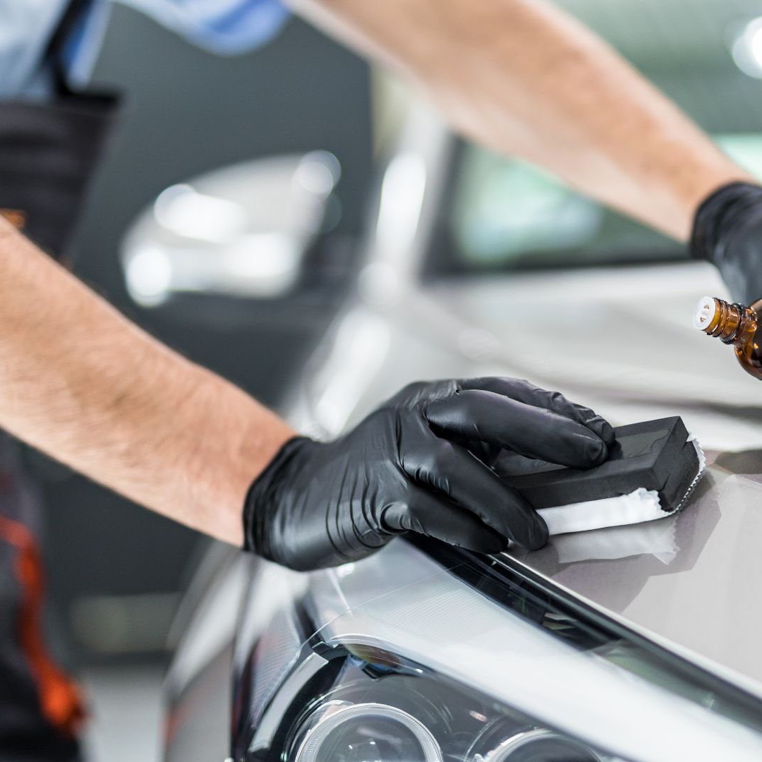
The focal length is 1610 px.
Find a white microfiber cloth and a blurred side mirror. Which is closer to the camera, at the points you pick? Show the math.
White microfiber cloth: at (617, 506), depth ≈ 69.9 cm
Blurred side mirror: at (231, 229), depth ≈ 146.0 cm
Depths: 69.9 < 146.0
Closer to the camera: white microfiber cloth
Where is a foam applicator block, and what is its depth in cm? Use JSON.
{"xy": [616, 482], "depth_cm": 69.5}
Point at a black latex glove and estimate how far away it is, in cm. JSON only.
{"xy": [418, 473], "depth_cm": 72.6}
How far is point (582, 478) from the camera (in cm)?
70.3
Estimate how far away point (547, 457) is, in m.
0.71
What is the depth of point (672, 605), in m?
0.65
